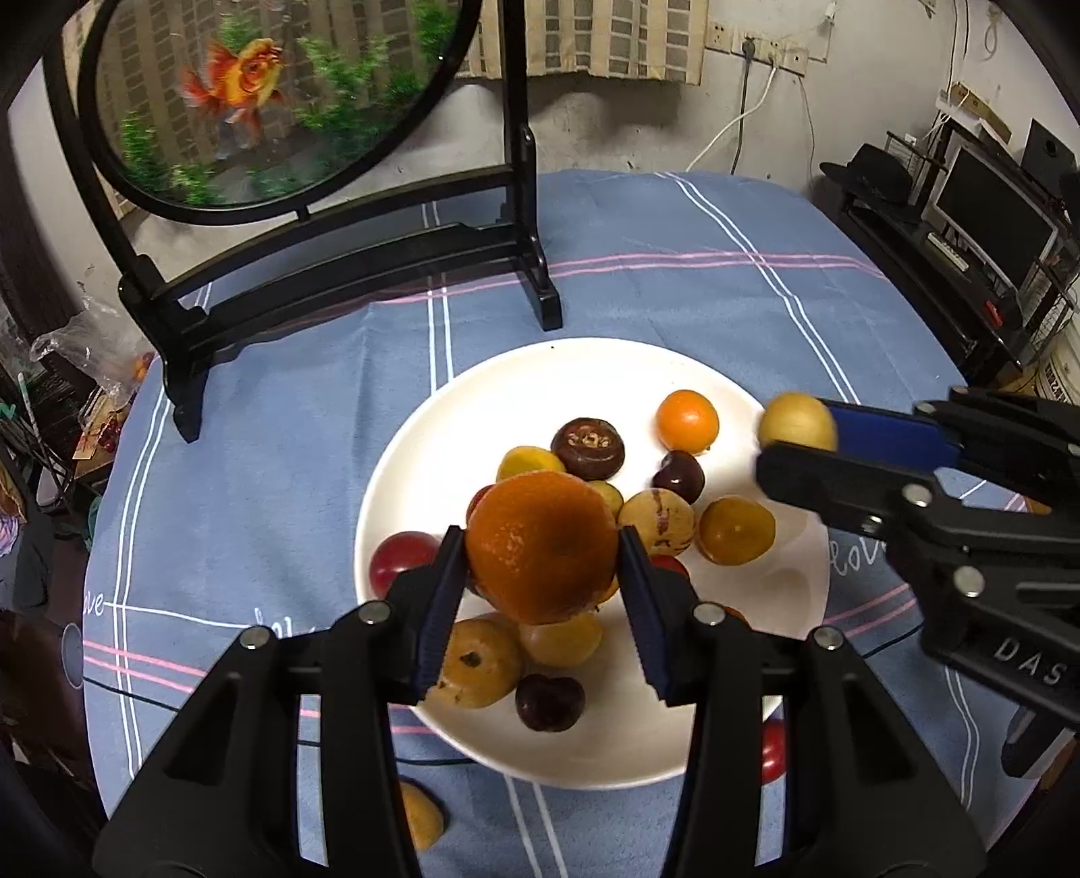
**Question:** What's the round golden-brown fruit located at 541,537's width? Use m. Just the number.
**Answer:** 0.041

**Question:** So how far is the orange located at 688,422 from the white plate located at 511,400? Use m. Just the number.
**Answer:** 0.108

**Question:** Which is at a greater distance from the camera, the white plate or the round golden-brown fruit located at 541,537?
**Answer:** white plate

